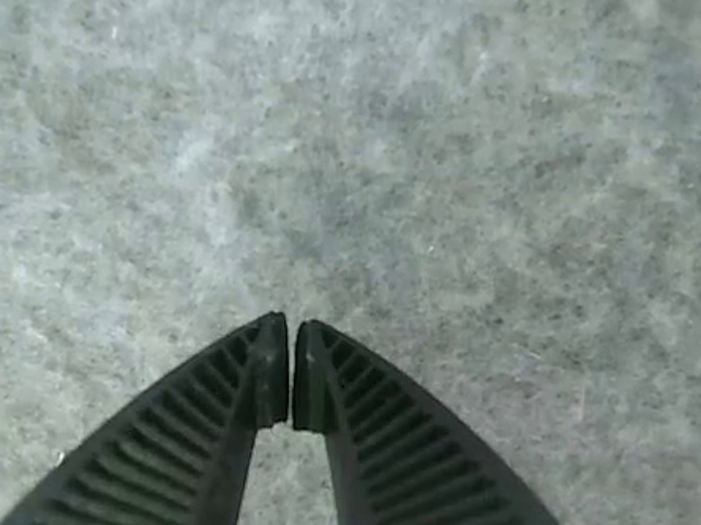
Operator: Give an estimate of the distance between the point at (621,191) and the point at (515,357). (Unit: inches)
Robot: 1.4 in.
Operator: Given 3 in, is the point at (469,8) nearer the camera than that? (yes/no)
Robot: No.
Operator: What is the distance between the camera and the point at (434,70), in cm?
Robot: 12.2 cm.
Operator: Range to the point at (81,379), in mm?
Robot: 134 mm.
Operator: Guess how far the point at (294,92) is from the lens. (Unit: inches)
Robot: 4.8 in.
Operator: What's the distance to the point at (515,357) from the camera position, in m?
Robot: 0.136 m.
